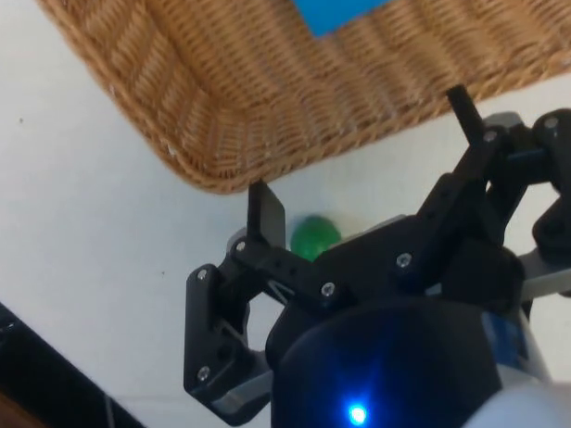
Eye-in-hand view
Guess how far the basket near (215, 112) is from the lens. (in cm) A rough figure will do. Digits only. 39
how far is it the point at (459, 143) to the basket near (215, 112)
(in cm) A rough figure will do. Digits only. 18
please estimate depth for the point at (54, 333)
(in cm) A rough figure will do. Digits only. 61
